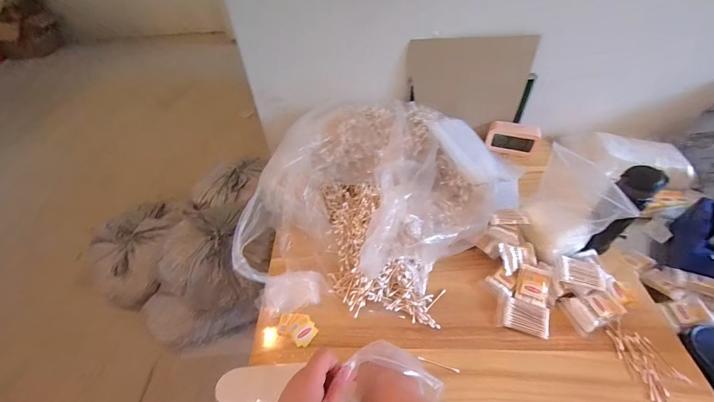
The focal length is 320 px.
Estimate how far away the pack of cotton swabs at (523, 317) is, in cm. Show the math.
Endpoints: (497, 309), (549, 324)
Actual span ≈ 10.2 cm
Apparent span = √((549 − 497)² + (324 − 309)²) = 54 px
Depth = focal length × actual span ÷ apparent span = 320 × 10.2 ÷ 54 = 60.4 cm
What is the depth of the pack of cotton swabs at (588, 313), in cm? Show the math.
Endpoints: (572, 322), (619, 301)
Actual span ≈ 9.6 cm
Apparent span = √((619 − 572)² + (322 − 301)²) = 51 px
Depth = focal length × actual span ÷ apparent span = 320 × 9.6 ÷ 51 = 60.2 cm
